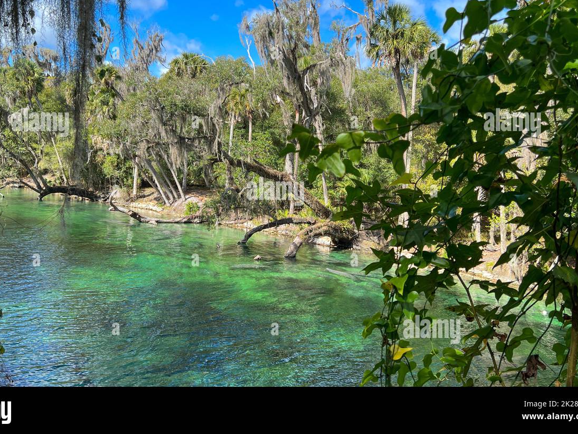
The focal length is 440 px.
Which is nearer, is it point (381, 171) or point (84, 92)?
point (84, 92)

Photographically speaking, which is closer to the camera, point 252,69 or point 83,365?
point 83,365

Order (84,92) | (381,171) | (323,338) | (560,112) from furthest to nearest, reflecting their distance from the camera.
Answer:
(381,171), (560,112), (323,338), (84,92)

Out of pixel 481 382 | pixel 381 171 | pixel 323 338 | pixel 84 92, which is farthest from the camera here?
pixel 381 171

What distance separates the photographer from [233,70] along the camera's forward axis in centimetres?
2740

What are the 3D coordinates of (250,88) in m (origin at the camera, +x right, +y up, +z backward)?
(-2.28, 7.51, -25.75)

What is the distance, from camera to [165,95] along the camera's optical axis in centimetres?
2561

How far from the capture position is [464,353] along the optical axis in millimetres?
1280

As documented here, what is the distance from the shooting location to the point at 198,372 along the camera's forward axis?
6987mm

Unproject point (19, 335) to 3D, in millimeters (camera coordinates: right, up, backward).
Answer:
(-4908, -2149, -7868)

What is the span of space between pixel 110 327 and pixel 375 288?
24.2 feet

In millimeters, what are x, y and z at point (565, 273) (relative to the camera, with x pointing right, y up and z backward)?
(540, -110, -878)

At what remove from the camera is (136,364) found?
23.5ft

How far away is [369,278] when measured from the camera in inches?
562

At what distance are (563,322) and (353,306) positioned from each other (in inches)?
395

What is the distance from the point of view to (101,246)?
16304 millimetres

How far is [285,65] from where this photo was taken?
14.7 meters

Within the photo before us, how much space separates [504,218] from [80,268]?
12162mm

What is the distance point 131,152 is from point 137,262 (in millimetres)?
13657

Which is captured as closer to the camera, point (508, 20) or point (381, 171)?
point (508, 20)

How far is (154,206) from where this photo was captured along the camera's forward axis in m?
30.5

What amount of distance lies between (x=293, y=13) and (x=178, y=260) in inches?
371

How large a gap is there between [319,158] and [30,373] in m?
7.35
